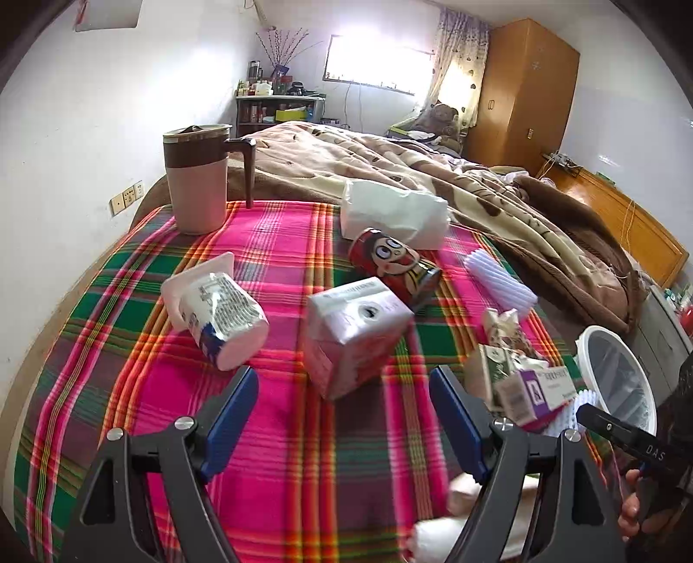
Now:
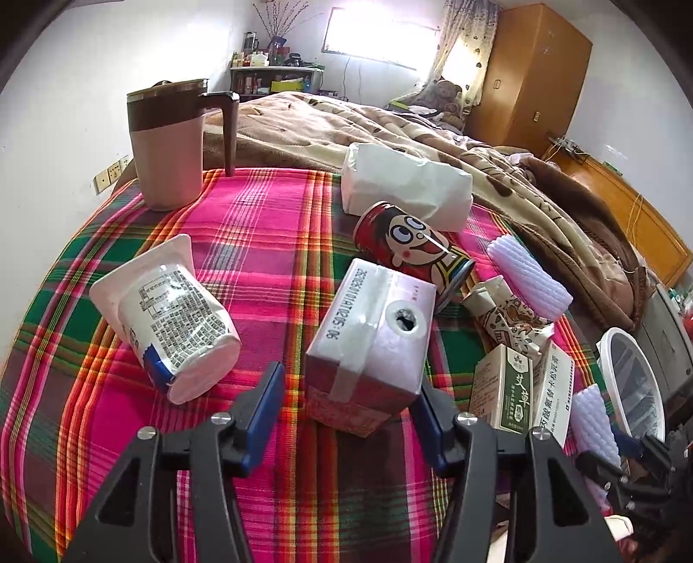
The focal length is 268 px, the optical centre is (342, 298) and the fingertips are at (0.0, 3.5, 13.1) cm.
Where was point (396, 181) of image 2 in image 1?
[383, 210]
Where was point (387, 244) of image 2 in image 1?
[373, 260]
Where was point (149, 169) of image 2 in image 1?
[183, 200]
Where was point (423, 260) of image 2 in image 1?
[399, 270]
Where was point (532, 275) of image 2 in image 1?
[500, 281]
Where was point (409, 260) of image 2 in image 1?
[388, 271]
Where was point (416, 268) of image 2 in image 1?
[394, 276]
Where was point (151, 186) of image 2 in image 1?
[184, 214]
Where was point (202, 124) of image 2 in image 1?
[225, 164]
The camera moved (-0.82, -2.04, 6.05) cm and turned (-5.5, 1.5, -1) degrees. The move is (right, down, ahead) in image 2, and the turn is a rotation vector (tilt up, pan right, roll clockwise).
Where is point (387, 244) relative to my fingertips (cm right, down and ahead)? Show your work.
Match in image 1: (373, 260)
Lens distortion: small
Corrected for the turn = (373, 260) rotated by (5.5, -1.5, 1) degrees = (367, 234)
Disparity in x = 367 - 387 = -20 px
Pixels from centre = 367 - 342 = 25 px
Depth = (focal length * move right - pixels from centre * move ahead) / disparity = (268 * (-0.82) - 25 * 6.05) / (-20) = (-219.76 - 151.25) / (-20) = -371.01 / (-20) = 18.6 cm
Right of the camera: about 3.2 cm
Down from the camera: about -3.9 cm
From the fingertips = (right, down, depth) - fingertips = (3.2, -3.9, 18.6) - (0.0, 3.5, 13.1) = (3.2, -7.4, 5.5) cm
Between the fingers? no
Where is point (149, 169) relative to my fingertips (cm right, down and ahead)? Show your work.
Match in image 1: (183, 200)
Lens distortion: too large to triangulate
Depth by eye: about 18.3 cm
Right of the camera: about -18.5 cm
Down from the camera: about -12.4 cm
From the fingertips = (right, down, depth) - fingertips = (-18.5, -12.4, 18.3) - (0.0, 3.5, 13.1) = (-18.5, -15.9, 5.2) cm
Between the fingers? no
